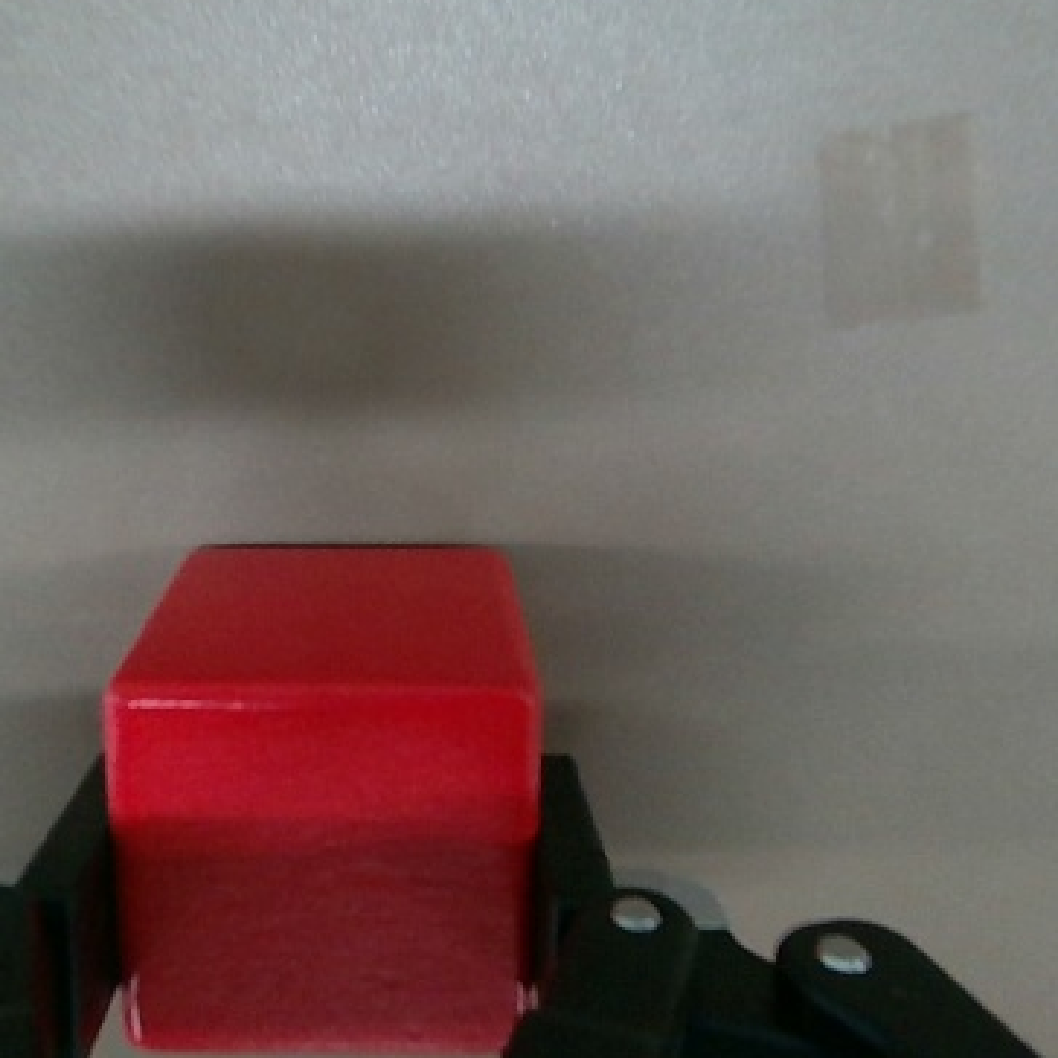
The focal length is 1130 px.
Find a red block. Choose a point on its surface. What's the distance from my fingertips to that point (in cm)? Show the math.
Where the fingertips would meet: pixel (333, 813), depth ≈ 16.4 cm
Red block: pixel (321, 710), depth ≈ 12.6 cm
Forward = object depth - fingertip depth = 12.6 - 16.4 = -3.8 cm
Right of the fingertips ≈ 0.1 cm
Down from the fingertips ≈ -2.6 cm
Total distance = √(forward² + right² + down²) = √((-3.8)² + 0.1² + (-2.6)²) = 4.6 cm
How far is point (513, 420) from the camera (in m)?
0.161
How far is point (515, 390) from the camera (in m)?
0.160
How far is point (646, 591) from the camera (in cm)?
16.6
